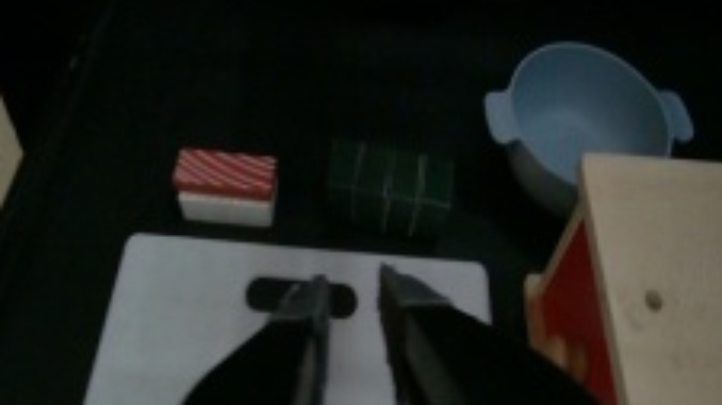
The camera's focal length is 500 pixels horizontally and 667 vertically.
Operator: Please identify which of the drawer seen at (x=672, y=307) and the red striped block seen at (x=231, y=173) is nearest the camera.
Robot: drawer
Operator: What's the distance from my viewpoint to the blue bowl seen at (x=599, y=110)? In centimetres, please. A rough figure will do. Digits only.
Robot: 40
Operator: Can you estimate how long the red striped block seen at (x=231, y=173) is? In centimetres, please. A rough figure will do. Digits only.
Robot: 8
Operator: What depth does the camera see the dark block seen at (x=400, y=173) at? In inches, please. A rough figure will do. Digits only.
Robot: 14
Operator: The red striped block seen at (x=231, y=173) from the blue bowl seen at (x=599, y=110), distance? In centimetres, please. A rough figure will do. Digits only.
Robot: 29
